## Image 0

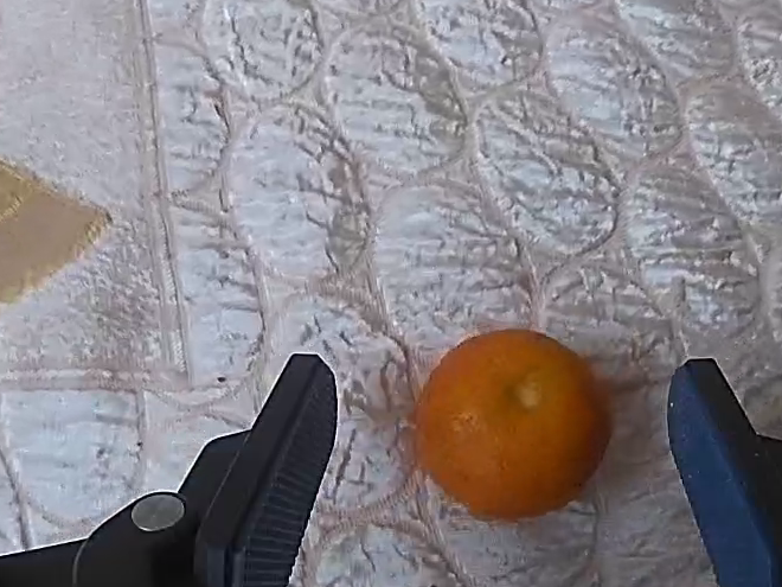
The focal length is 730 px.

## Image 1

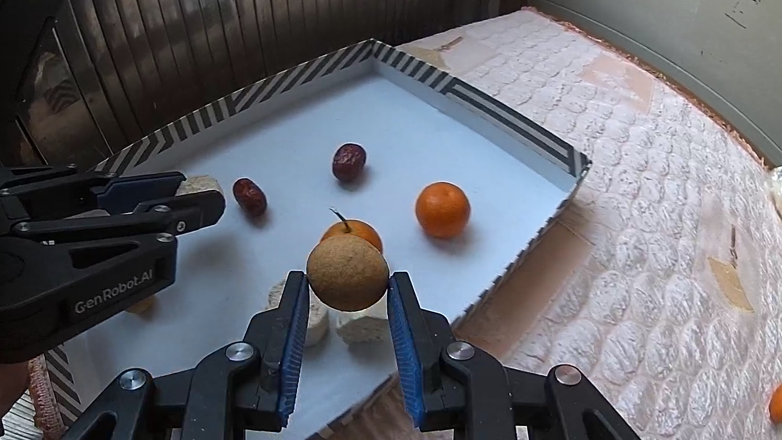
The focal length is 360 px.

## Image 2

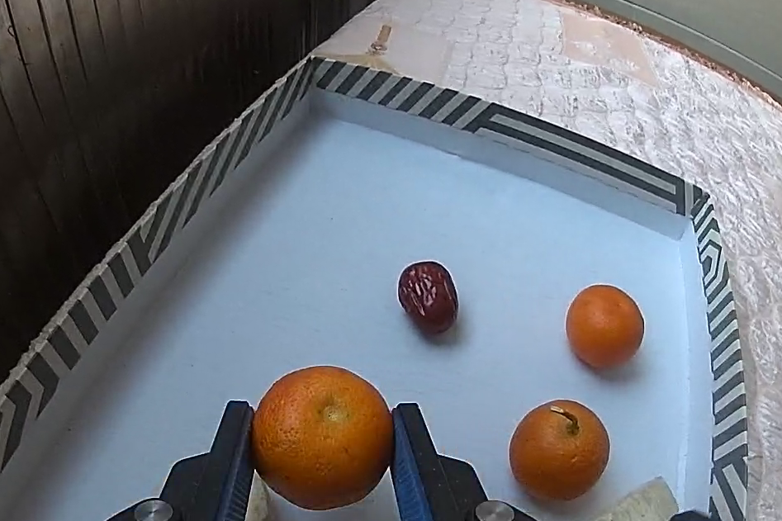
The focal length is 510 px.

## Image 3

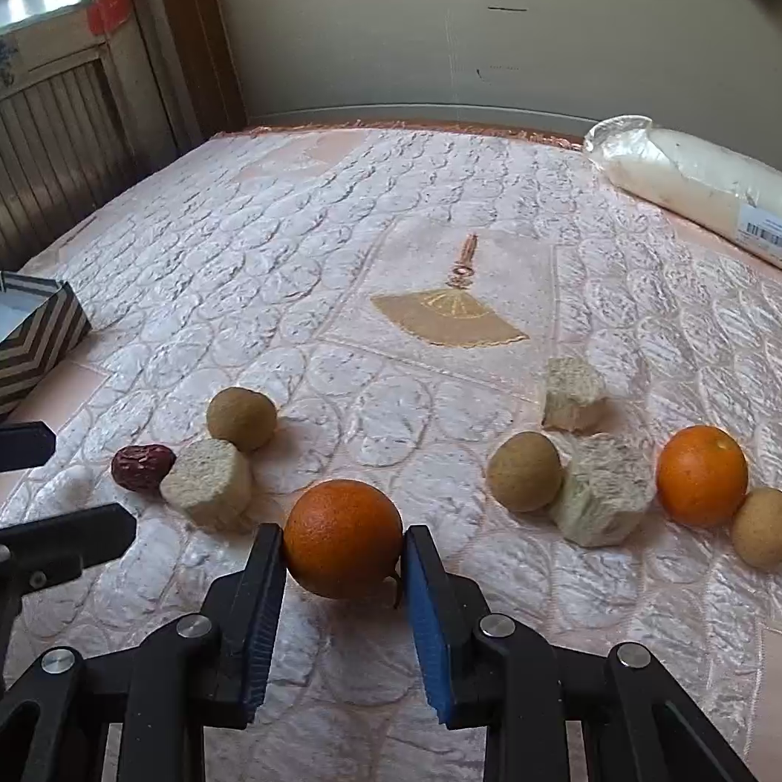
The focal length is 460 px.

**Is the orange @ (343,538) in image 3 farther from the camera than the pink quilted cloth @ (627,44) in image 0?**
no

